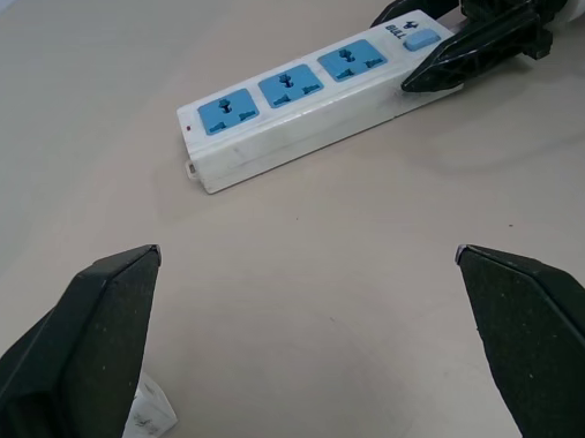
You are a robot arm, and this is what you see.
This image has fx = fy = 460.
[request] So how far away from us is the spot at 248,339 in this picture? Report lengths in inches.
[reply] 9.0 in, roughly.
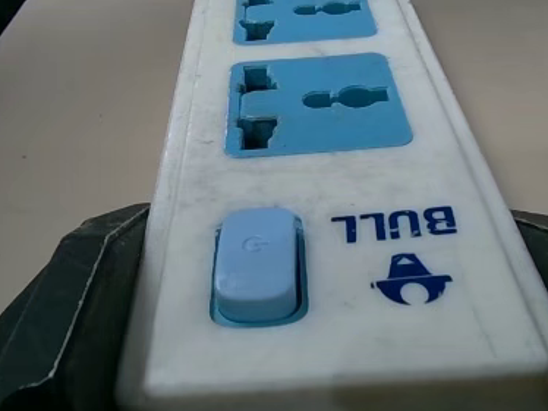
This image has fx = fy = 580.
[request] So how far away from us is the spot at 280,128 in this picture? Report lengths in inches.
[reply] 3.9 in, roughly.
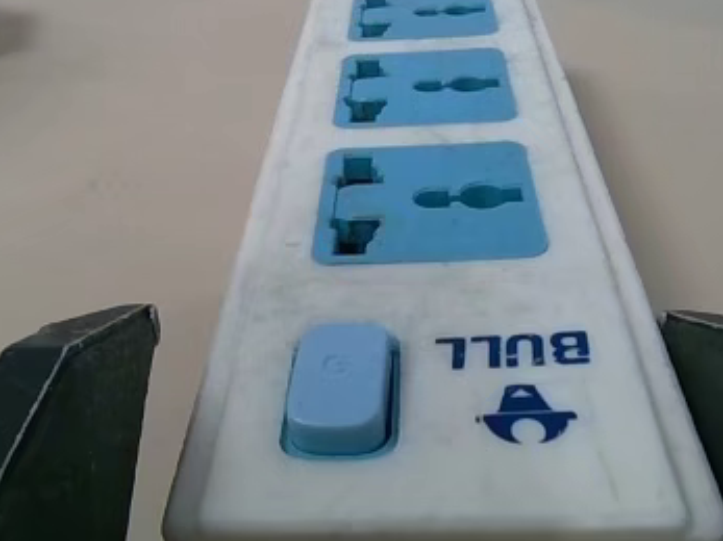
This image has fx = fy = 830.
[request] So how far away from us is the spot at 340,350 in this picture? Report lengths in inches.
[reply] 3.7 in, roughly.
